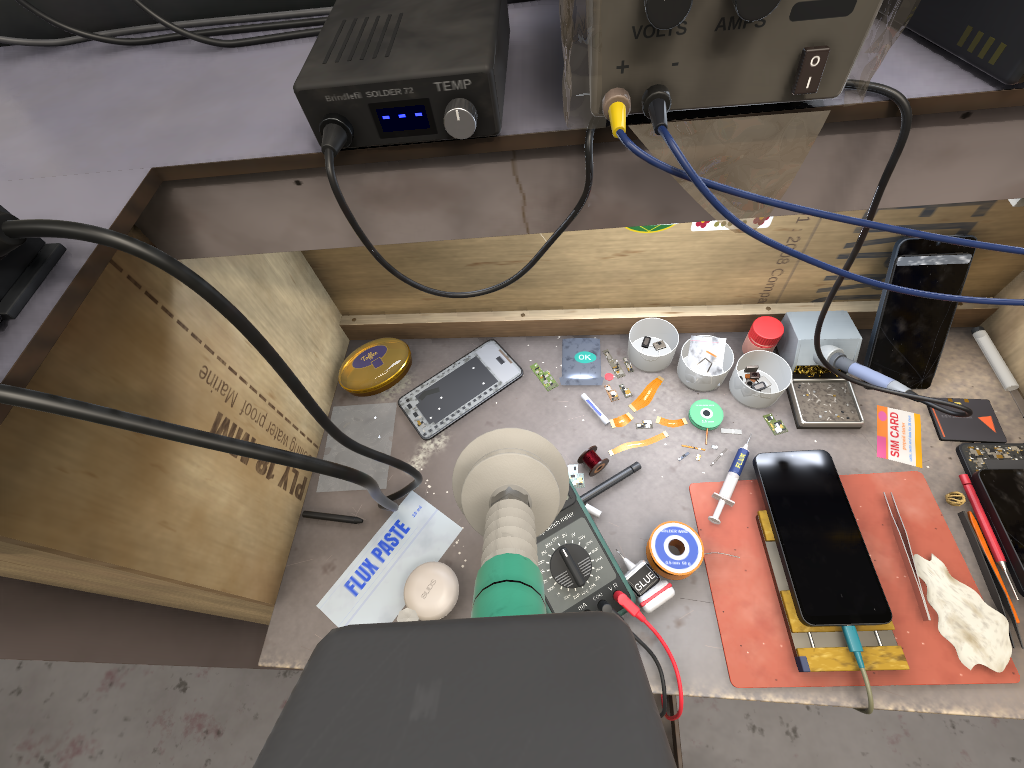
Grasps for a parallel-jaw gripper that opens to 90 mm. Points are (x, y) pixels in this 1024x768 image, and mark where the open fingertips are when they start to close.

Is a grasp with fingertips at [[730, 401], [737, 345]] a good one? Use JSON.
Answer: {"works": false, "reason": "misses"}

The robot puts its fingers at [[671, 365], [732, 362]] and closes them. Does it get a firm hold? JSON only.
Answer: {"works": true}

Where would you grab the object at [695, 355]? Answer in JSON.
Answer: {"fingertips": [[675, 360], [731, 378]]}

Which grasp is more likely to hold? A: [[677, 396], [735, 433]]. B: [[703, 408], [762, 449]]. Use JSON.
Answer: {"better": "A", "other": "finger_hits_object"}

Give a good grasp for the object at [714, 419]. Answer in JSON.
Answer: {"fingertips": [[680, 403], [731, 426]]}

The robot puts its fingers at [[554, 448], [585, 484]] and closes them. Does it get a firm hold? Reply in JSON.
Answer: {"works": false, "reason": "slips"}

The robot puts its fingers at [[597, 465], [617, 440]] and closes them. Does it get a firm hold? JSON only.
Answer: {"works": false, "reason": "finger_hits_object"}

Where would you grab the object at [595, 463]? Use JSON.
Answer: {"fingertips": [[576, 476], [608, 452]]}

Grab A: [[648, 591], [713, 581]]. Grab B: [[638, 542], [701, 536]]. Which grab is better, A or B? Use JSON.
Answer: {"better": "B", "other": "slips"}

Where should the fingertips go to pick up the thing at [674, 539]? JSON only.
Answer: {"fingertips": [[642, 528], [704, 578]]}

